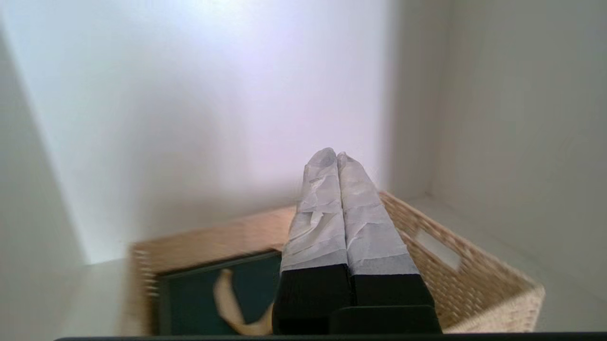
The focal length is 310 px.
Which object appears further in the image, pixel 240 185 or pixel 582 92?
pixel 240 185

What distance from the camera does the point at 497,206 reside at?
2.132 feet

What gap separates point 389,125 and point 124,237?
600mm

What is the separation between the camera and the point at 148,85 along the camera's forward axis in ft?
1.740

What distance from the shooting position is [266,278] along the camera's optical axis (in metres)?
0.453

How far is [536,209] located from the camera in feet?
1.860

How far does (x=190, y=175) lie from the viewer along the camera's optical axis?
603 mm

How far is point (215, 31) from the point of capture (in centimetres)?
53.6

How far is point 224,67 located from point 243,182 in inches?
8.97

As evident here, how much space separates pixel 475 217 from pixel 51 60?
865 mm

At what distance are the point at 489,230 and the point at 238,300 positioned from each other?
21.75 inches

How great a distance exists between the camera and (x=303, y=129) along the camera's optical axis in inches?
25.16

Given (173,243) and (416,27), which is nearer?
(173,243)

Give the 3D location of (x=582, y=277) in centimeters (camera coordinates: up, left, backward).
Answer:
(-16.7, -45.5, -50.2)

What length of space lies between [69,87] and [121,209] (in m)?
0.227

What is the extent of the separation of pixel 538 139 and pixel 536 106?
57 mm

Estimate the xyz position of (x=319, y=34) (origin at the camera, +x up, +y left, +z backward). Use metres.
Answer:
(0.272, -0.030, -0.593)

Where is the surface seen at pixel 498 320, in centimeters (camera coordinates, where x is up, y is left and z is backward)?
(-14.7, -19.7, -30.9)

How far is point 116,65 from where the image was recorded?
50.7 centimetres

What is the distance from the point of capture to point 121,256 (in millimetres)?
609

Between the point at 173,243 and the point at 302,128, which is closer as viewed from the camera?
the point at 173,243
